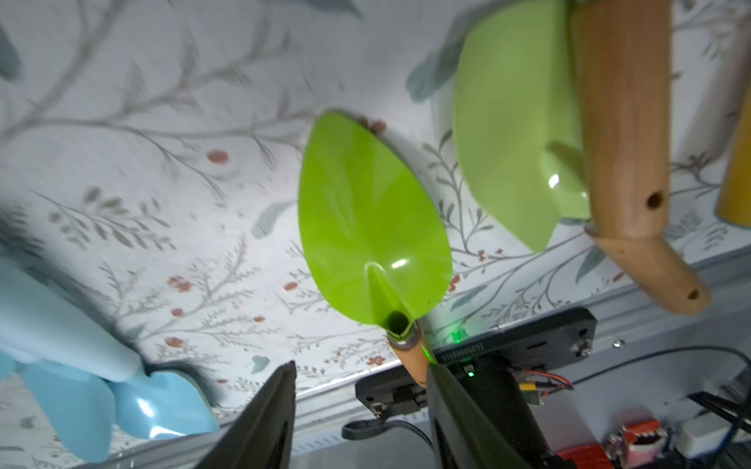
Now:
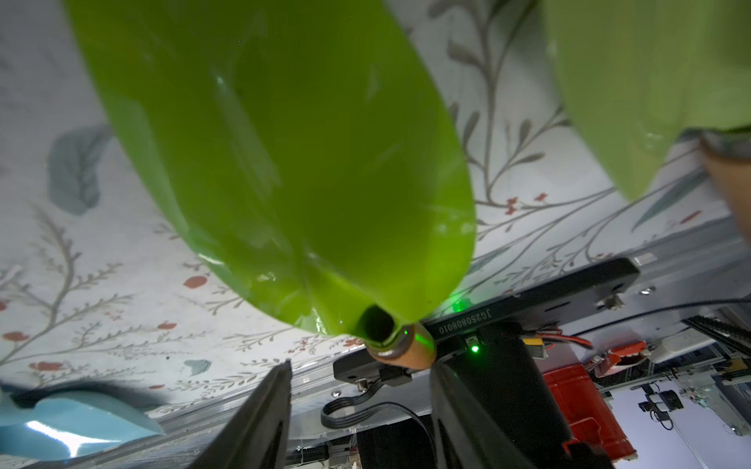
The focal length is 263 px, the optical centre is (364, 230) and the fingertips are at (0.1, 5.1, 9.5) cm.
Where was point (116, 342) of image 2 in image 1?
[223, 328]
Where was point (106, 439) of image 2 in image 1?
[175, 430]
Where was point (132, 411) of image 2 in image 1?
[204, 397]
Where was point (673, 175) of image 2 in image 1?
[582, 246]
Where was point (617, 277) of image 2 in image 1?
[579, 321]
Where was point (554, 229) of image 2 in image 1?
[516, 275]
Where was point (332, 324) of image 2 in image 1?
[371, 312]
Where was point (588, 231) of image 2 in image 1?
[542, 279]
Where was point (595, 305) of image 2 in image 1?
[571, 350]
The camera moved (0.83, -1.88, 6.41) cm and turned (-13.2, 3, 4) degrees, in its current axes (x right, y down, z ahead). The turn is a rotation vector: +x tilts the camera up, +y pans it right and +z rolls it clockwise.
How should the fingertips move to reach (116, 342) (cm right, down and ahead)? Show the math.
Match in image 1: (223, 328)
Lens distortion: small
With the camera's turn undone = (223, 328) rotated by (13.2, -3, -4) degrees = (219, 275)
Parallax in x = 219 - 116 = 103 px
Pixels from centre = 219 - 364 = -145 px
Depth = (focal length · move right - pixels from centre · move ahead) / parallax = (263 · 0.83 - (-145) · 6.41) / 103 = (218.29 - (-929.45)) / 103 = 1147.74 / 103 = 11.1 cm
Right of the camera ≈ -10.5 cm
Down from the camera ≈ 4.5 cm
Offset = (right, down, depth) - fingertips = (-10.5, 4.5, 11.1) - (0.1, 5.1, 9.5) = (-10.6, -0.6, 1.6) cm
Is that point where the fingertips would close? no
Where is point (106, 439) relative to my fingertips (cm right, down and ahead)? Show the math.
Match in image 1: (175, 430)
Lens distortion: small
With the camera's turn undone = (175, 430) rotated by (13.2, -3, -4) degrees = (192, 364)
Parallax in x = 192 - 106 = 86 px
Pixels from centre = 192 - 364 = -172 px
Depth = (focal length · move right - pixels from centre · move ahead) / parallax = (263 · 0.83 - (-172) · 6.41) / 86 = (218.29 - (-1102.52)) / 86 = 1320.81 / 86 = 15.4 cm
Right of the camera ≈ -15.1 cm
Down from the camera ≈ 11.5 cm
Offset = (right, down, depth) - fingertips = (-15.1, 11.5, 15.4) - (0.1, 5.1, 9.5) = (-15.2, 6.4, 5.9) cm
Is that point where the fingertips would close? no
